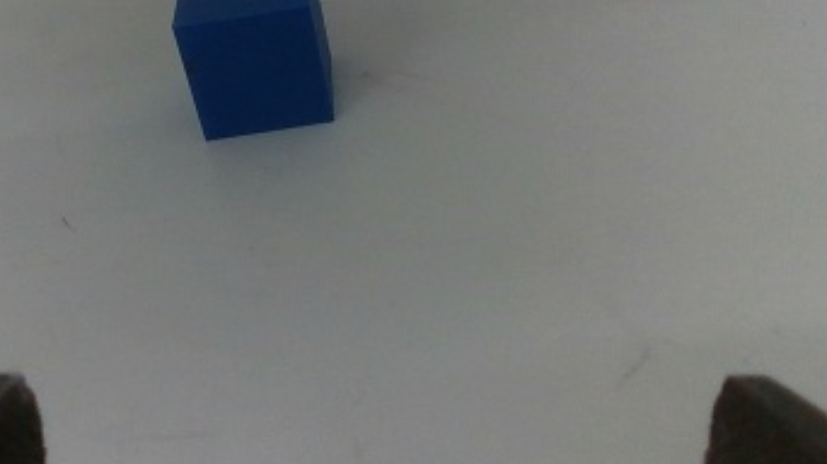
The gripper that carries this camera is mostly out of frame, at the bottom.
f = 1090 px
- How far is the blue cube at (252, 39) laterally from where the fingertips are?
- left: 3 cm
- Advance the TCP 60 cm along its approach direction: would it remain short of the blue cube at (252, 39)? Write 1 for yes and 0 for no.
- 0
